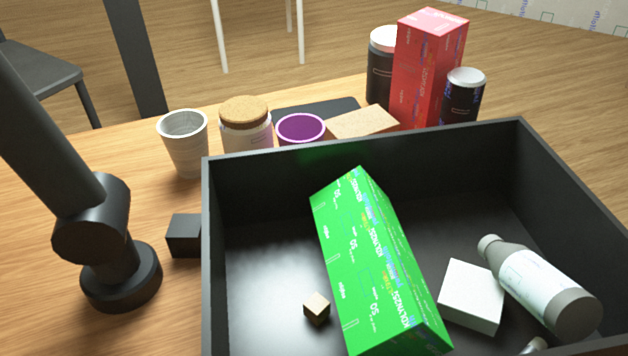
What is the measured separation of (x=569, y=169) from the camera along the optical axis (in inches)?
19.77

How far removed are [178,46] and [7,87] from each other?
2257mm

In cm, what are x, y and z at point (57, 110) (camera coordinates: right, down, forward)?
(-113.0, -29.8, 202.0)

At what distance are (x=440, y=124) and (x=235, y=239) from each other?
1.121ft

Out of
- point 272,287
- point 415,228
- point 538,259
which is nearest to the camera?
point 538,259

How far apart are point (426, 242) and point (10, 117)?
459 mm

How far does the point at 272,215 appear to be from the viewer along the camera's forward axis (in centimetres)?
60.7

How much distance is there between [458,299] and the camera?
488mm

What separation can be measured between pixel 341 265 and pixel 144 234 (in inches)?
11.32

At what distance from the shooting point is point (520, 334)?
1.590 feet

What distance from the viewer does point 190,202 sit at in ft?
2.135

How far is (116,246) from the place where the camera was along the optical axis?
456 mm

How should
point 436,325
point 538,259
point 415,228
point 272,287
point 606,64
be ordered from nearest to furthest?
point 436,325
point 538,259
point 272,287
point 415,228
point 606,64

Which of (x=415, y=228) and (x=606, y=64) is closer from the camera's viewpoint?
(x=415, y=228)

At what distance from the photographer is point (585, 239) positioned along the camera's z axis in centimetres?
48.5

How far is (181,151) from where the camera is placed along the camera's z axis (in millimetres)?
643

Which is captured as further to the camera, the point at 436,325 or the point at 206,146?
the point at 206,146

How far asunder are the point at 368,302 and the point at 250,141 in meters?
0.295

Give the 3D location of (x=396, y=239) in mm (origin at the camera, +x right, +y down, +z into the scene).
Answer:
(87, 64, 484)

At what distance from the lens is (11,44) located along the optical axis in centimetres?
146.2

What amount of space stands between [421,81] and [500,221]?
0.226 m

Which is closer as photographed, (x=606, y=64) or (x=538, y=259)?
(x=538, y=259)

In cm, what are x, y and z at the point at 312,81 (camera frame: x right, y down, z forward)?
(-0.5, -45.4, 215.3)
